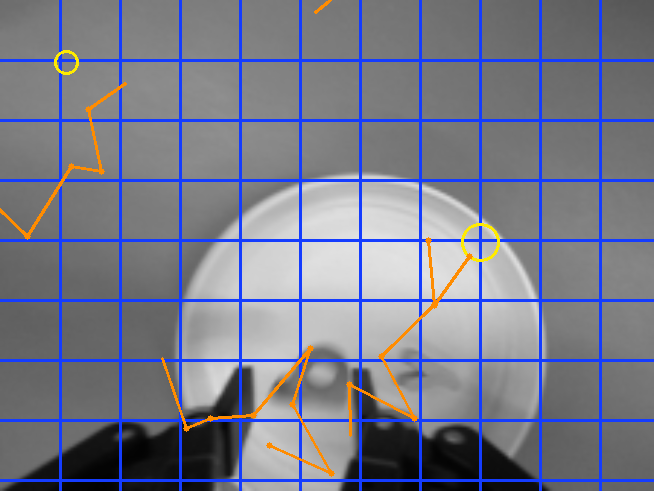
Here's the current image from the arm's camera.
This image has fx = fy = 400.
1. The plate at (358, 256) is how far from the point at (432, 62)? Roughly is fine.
5 inches
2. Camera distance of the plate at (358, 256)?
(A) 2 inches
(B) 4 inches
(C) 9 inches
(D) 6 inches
C
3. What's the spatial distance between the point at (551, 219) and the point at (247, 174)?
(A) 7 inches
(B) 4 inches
A
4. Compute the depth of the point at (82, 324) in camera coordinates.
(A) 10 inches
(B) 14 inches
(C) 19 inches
A
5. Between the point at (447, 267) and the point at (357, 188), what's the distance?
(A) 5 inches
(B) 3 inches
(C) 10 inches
B
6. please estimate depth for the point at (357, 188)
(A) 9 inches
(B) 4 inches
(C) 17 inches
A
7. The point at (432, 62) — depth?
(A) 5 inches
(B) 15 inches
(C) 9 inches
C
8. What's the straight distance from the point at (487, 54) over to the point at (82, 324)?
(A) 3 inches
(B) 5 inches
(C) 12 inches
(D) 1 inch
C
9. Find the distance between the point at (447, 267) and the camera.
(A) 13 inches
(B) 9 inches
B
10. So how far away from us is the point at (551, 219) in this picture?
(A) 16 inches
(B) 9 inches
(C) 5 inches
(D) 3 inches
B
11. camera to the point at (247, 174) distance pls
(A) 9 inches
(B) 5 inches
A
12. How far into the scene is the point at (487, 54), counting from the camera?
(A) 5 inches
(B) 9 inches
B
